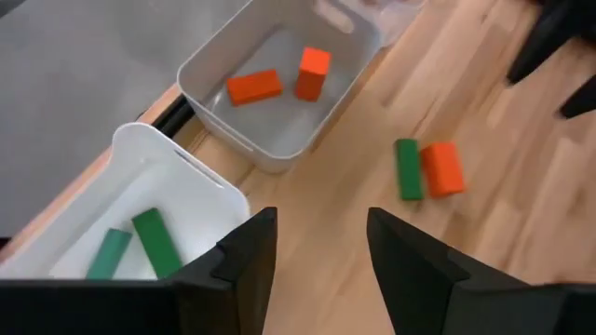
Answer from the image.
direction to move the green block at column 147, row 221 to reach the green bar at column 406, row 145, left or right: right
In this shot, the vertical image direction of the green block at column 147, row 221 with respect to the green bar is down.
